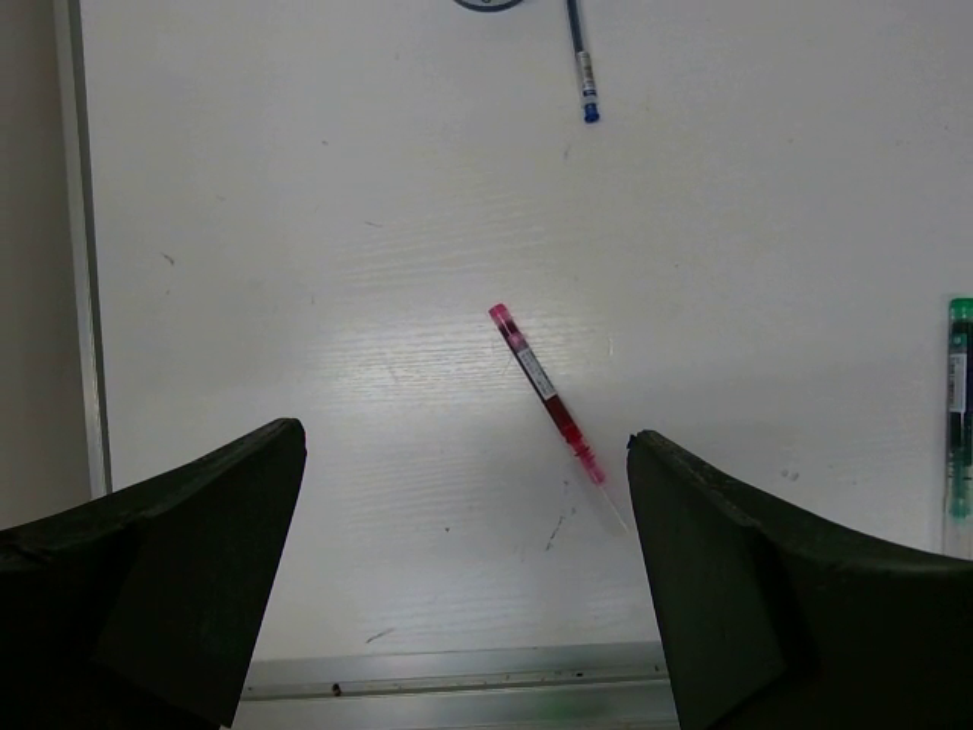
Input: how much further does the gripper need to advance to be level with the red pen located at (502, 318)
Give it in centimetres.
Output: 14.8
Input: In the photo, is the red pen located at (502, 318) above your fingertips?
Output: yes
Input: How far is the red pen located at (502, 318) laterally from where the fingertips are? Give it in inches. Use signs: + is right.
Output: 0.5
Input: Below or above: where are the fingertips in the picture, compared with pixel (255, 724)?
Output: above
